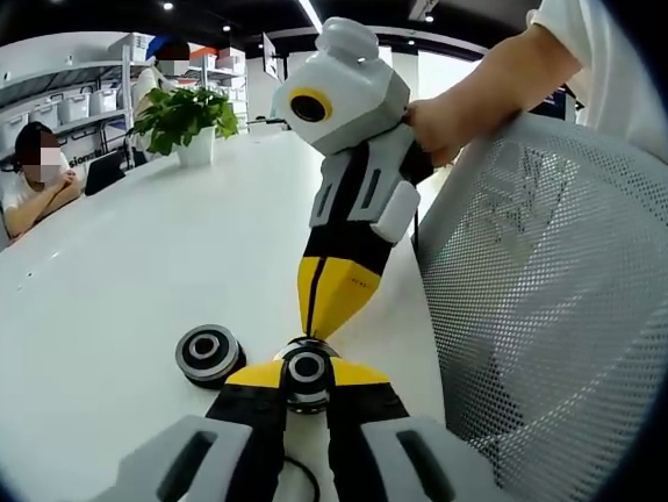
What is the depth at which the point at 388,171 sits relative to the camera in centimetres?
12.7

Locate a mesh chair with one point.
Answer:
(530, 316)

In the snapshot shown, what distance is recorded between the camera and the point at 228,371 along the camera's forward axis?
119 millimetres

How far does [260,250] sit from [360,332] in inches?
5.73

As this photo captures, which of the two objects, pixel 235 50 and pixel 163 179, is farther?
pixel 235 50

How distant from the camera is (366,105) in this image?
0.120 metres

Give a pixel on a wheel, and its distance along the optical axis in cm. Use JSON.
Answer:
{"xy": [306, 368], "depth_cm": 12.2}

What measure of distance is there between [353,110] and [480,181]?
16.7 centimetres

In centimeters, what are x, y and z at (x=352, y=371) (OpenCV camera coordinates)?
(0.9, 5.2, 9.8)

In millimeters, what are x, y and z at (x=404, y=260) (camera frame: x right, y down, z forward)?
(73, 10, 247)

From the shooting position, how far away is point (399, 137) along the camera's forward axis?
0.129 metres

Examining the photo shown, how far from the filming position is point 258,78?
4.498 metres

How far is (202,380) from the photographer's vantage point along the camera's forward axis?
0.111 metres

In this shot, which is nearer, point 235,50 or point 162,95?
point 162,95

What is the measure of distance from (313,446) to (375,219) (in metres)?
0.124

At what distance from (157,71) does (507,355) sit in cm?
182.4

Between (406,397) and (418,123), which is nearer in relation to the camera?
(406,397)

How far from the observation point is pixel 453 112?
165 millimetres

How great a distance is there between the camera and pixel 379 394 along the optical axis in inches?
3.04
